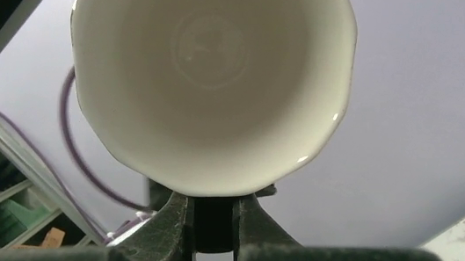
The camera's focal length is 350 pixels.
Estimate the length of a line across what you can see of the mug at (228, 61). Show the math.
True span ≈ 8.8 cm
Edges: (75, 61), (352, 61)
Span in the image = 352 - 75 = 277 px
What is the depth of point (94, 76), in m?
0.107
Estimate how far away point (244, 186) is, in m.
0.117
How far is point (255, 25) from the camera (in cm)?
12.6
